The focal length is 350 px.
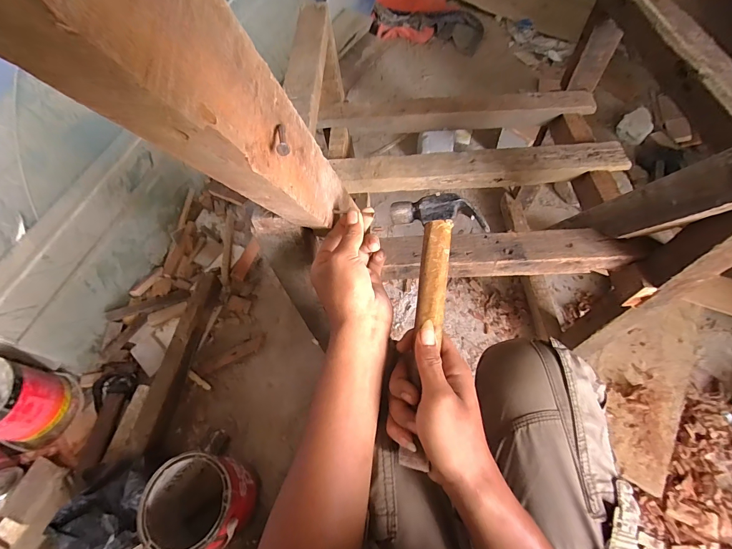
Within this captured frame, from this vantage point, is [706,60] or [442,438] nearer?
[442,438]

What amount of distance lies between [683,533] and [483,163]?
2.487 feet

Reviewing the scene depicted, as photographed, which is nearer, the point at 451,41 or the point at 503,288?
the point at 503,288

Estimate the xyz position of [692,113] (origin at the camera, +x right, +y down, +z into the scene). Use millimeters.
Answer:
(405, -199, 431)

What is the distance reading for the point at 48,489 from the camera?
68.9 centimetres

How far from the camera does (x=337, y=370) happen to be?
29.8 cm

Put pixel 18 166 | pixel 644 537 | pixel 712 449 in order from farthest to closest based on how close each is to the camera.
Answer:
pixel 18 166, pixel 712 449, pixel 644 537

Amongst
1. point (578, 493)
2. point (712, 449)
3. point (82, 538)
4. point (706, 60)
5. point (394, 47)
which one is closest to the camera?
point (578, 493)

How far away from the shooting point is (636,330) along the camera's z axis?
78.1 cm

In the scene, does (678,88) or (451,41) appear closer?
(678,88)

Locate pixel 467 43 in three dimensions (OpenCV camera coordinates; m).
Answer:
(0.434, -0.984, 1.482)

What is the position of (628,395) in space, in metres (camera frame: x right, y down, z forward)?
(0.548, 0.254, 0.726)

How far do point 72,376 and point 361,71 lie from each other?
1397 mm

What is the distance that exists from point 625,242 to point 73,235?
1.163 metres

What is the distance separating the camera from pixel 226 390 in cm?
81.6

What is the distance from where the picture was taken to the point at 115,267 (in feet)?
3.002

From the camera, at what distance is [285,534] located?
0.265 meters

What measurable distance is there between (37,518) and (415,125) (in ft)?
3.501

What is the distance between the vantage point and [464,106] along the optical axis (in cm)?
69.9

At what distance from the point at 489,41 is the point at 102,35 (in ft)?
5.815

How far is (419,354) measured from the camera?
299 mm

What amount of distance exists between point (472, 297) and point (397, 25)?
1.320 metres

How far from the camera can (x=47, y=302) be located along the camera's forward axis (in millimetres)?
807
